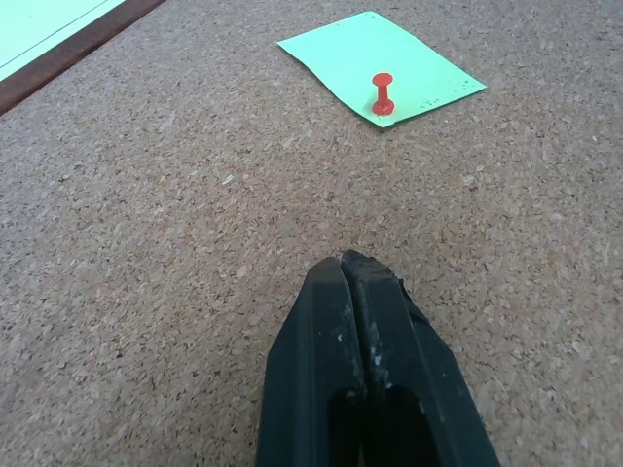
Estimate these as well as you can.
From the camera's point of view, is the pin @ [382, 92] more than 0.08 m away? yes
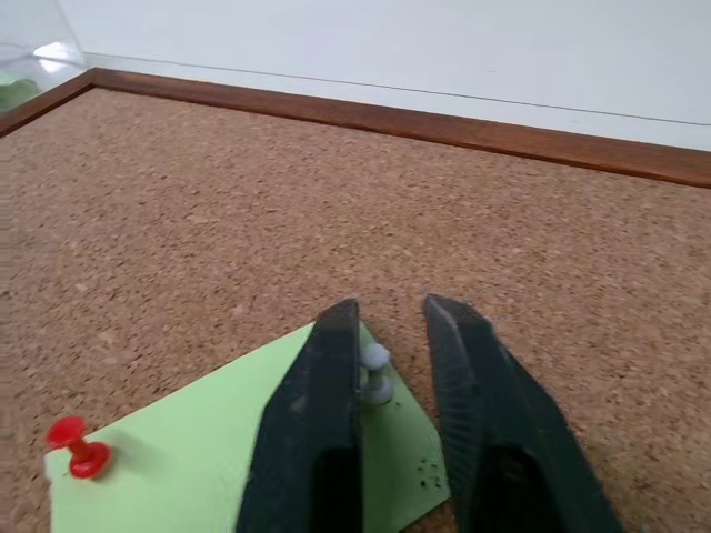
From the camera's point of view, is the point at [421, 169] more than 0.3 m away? no
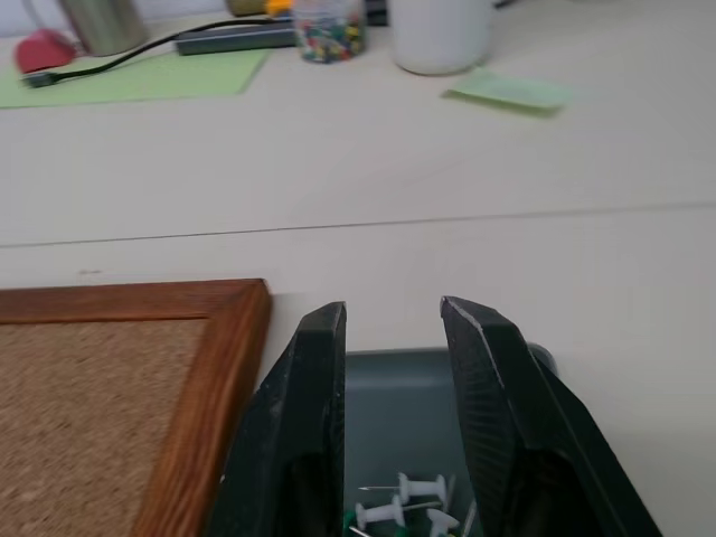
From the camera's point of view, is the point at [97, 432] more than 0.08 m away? yes
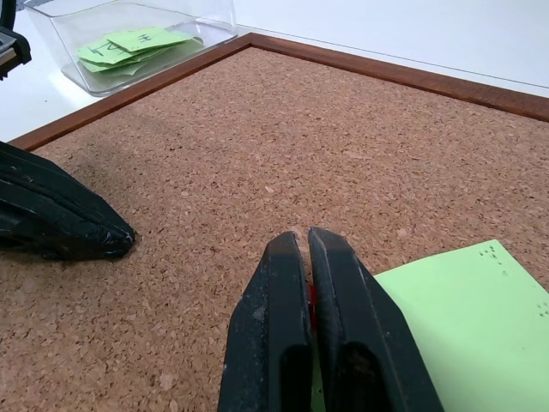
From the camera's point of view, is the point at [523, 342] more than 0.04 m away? yes
